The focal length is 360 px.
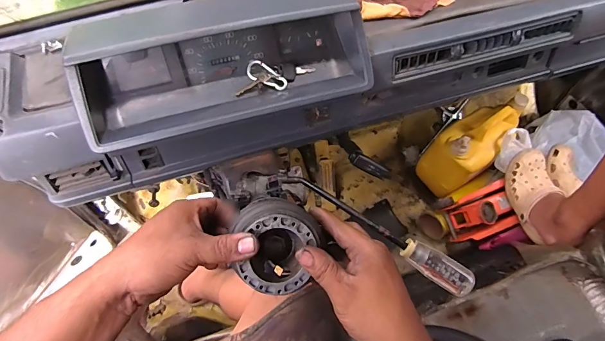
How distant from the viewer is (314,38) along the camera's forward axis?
54.8 centimetres

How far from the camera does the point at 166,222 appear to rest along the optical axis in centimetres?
34.6

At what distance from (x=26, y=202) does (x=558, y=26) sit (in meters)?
1.038

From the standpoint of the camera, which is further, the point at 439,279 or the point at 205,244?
the point at 439,279

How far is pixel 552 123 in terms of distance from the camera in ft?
3.615

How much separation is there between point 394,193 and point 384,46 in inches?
28.02

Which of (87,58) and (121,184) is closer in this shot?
(87,58)

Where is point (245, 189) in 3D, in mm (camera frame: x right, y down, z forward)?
(-78, 26, 490)

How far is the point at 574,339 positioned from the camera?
596 mm

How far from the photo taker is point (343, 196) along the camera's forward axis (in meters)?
1.165

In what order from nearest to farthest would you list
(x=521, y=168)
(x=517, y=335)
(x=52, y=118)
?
(x=52, y=118) < (x=517, y=335) < (x=521, y=168)

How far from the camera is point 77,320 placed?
30.4cm

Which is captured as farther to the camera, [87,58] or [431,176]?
[431,176]

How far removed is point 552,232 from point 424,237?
0.317 metres

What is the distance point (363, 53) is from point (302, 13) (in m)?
0.099

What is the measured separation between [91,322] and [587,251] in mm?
908

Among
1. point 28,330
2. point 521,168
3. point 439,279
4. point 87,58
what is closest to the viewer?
point 28,330

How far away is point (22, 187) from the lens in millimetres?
726

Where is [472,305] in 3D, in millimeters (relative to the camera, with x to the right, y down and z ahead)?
(305, 243, 645)

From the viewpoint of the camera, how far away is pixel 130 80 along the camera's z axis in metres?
0.511

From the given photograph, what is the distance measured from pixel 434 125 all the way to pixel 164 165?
0.983 m

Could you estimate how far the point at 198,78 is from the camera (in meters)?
0.524

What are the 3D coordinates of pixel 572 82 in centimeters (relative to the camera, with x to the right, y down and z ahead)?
(94.3, -30.8, 125.5)
